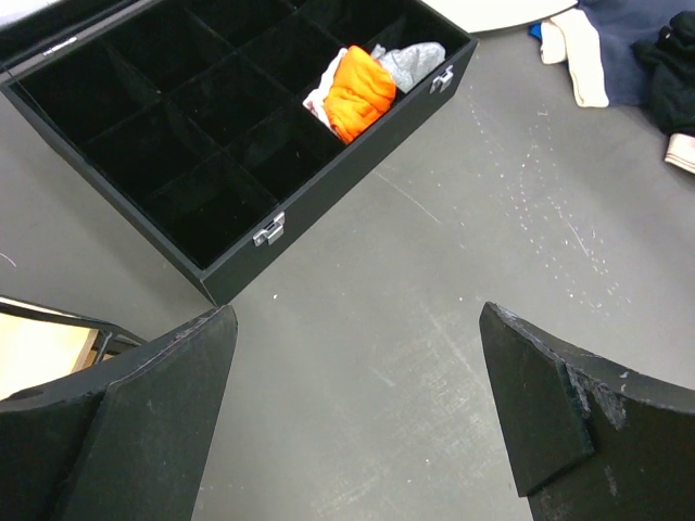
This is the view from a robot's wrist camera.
1. What's the along-axis gap between the gripper tips and the black box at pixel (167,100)?
A: 48 centimeters
B: 170 centimeters
C: 26 centimeters
D: 91 centimeters
C: 26 centimeters
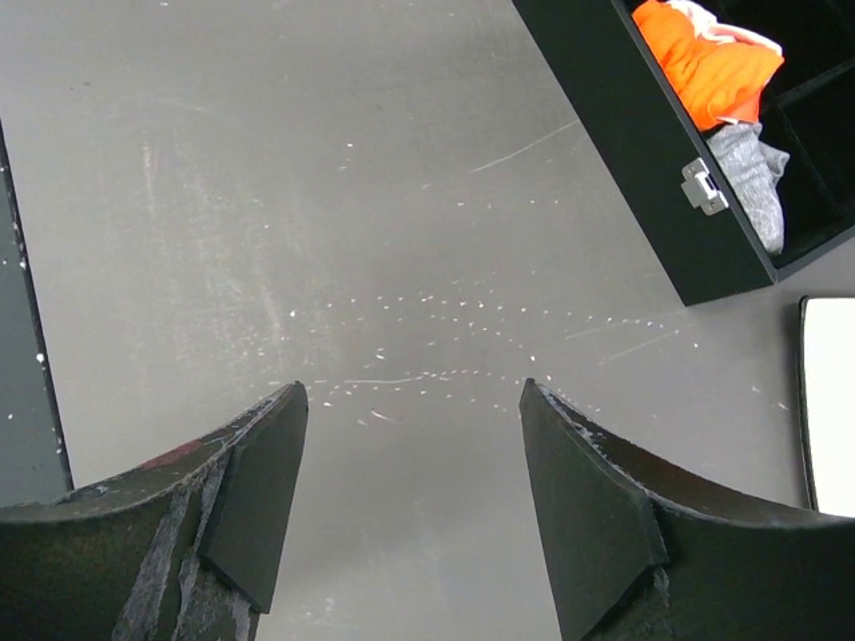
2. What's the along-axis gap between the gripper tips and the black box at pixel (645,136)?
A: 20 centimeters
B: 32 centimeters
A: 20 centimeters
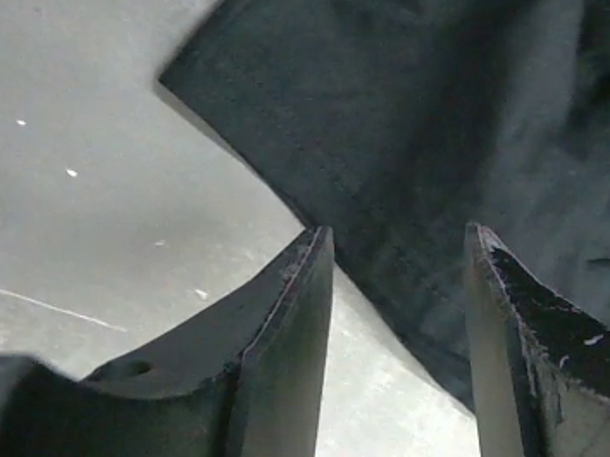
3. What's the along-axis gap between the gripper tips and the dark fabric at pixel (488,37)?
A: 27 centimeters
B: 52 centimeters
C: 14 centimeters
D: 7 centimeters
D: 7 centimeters
